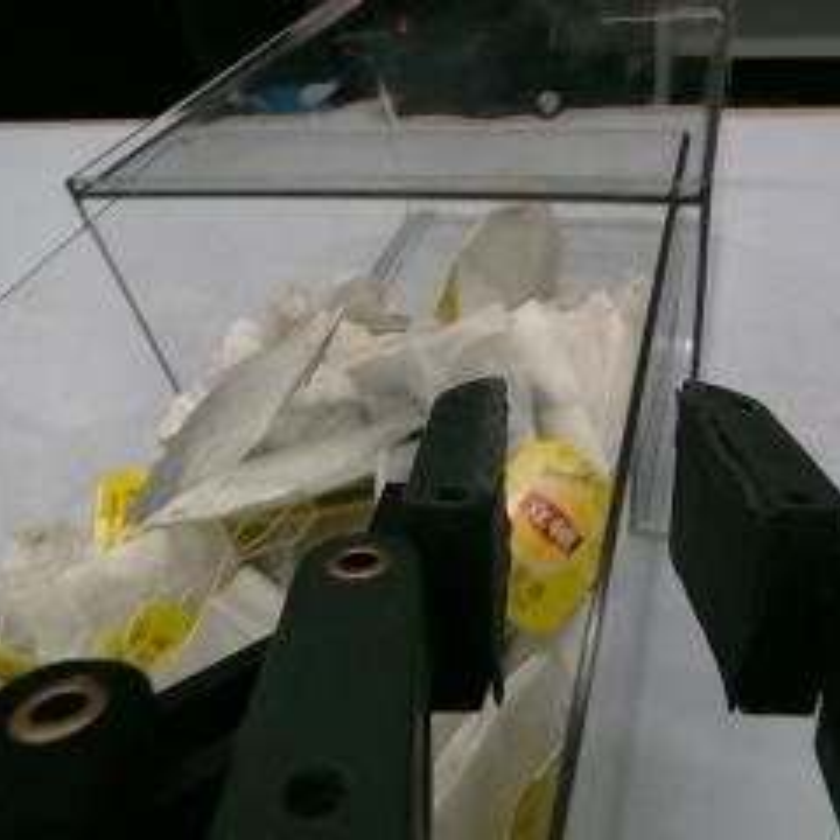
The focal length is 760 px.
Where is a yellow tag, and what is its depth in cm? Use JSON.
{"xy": [554, 481], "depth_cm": 15.1}
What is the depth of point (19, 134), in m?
0.549
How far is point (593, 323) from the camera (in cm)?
17.4
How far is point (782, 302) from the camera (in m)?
0.307
